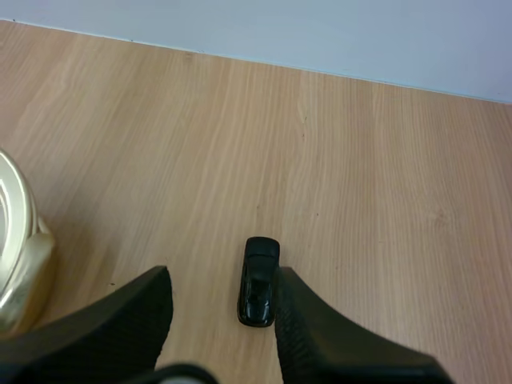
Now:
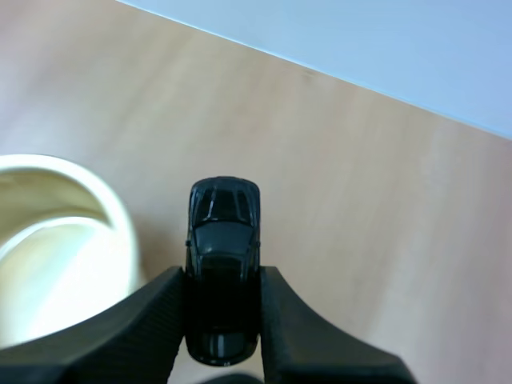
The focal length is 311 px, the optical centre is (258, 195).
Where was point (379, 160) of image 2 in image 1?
[260, 112]
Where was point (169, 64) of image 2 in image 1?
[53, 66]
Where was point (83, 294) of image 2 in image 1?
out of view
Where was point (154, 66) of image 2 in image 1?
[37, 70]
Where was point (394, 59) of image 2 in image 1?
[251, 27]
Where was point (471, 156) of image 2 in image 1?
[334, 96]
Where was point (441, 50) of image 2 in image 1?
[282, 12]
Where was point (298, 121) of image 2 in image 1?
[185, 94]
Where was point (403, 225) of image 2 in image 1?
[289, 157]
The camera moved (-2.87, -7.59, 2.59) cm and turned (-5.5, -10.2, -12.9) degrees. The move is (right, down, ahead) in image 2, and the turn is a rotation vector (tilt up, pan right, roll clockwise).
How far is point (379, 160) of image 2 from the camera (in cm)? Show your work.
Same point in image 1: (260, 112)
Lens distortion: small
Without the rotation = (260, 112) rotated by (5.5, 10.2, 12.9) degrees = (340, 86)
Shift in y = 86 − 160 = -74 px
Pixels from centre = 86 − 195 = -109 px
Depth = (focal length × move down − pixels from centre × move ahead) / shift = (311 × (-7.59) − (-109) × 2.59) / (-74) = (-2360.49 − (-282.31)) / (-74) = -2078.18 / (-74) = 28.1 cm
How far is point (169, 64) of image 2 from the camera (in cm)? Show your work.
Same point in image 1: (53, 66)
Lens distortion: small
Without the rotation = (53, 66) rotated by (5.5, 10.2, 12.9) degrees = (151, 7)
Shift in y = 7 − 64 = -57 px
Pixels from centre = 7 − 195 = -188 px
Depth = (focal length × move down − pixels from centre × move ahead) / shift = (311 × (-7.59) − (-188) × 2.59) / (-57) = (-2360.49 − (-486.92)) / (-57) = -1873.57 / (-57) = 32.9 cm
